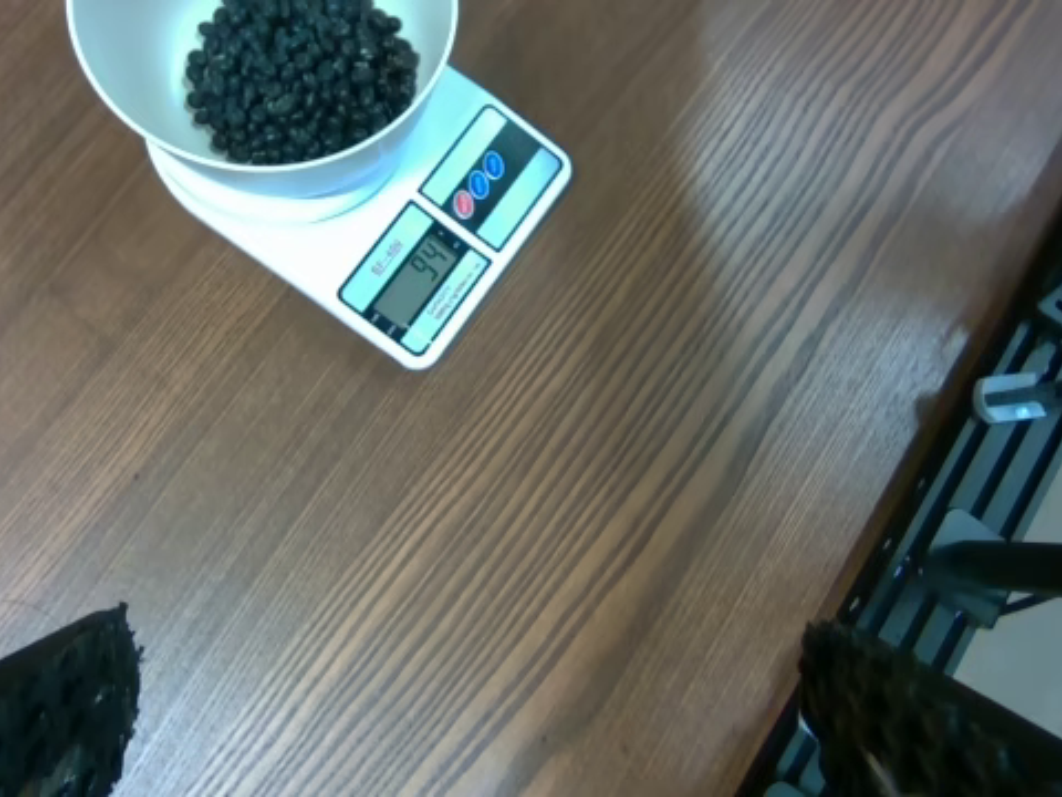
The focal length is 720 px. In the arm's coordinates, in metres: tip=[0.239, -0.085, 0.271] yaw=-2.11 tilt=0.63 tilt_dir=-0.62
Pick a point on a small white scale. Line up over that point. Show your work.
Small white scale: pixel (399, 262)
Where the gripper would land: (450, 555)
Error right in the picture ~ -0.031 m
Error up in the picture ~ 0.153 m
Picture right, in the arm's axes = (cos(yaw), sin(yaw)) = (cos(-2.11), sin(-2.11)) = (-0.513, -0.858)
Picture up, in the arm's axes = (-sin(yaw), cos(yaw)) = (0.858, -0.513)
Move = error right * picture right + error up * picture up = -0.031 * (-0.513, -0.858) + 0.153 * (0.858, -0.513) = (0.147, -0.052) m
New position = tip + move = (0.239, -0.085) + (0.147, -0.052) = (0.386, -0.137) m
Length of the move = sqrt(0.147**2 + (-0.052)**2) = 0.156 m
Lined up to begin with (within 0.02 m)? 0.156 >= 0.02, so no
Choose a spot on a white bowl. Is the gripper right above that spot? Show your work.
White bowl: pixel (133, 34)
Where the gripper would land: (450, 555)
Error right in the picture ~ -0.156 m
Error up in the picture ~ 0.243 m
Picture right, in the arm's axes = (cos(yaw), sin(yaw)) = (cos(-2.11), sin(-2.11)) = (-0.513, -0.858)
Picture up, in the arm's axes = (-sin(yaw), cos(yaw)) = (0.858, -0.513)
Move = error right * picture right + error up * picture up = -0.156 * (-0.513, -0.858) + 0.243 * (0.858, -0.513) = (0.289, 0.009) m
New position = tip + move = (0.239, -0.085) + (0.289, 0.009) = (0.528, -0.076) m
Length of the move = sqrt(0.289**2 + 0.009**2) = 0.289 m
Lined up (within 0.02 m)? 0.289 >= 0.02, so no
